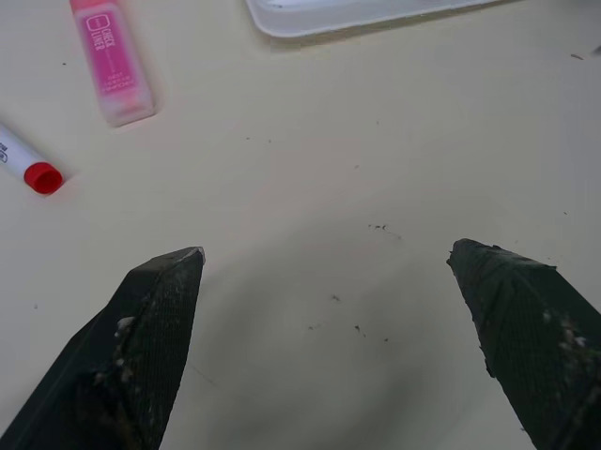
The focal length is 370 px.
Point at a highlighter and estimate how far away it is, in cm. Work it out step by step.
Pixel: (111, 60)
Edge pixels: (89, 65), (137, 50)
Apparent size = sqrt((137 - 89)^2 + (65 - 50)^2) = 50 px
Actual size ≈ 2.6 cm
Distance from the camera = focal length * actual size / apparent size = 370 * 2.6 / 50 = 19.2 cm
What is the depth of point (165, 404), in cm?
7.4
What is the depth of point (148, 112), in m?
0.190
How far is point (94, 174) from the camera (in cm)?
18.0
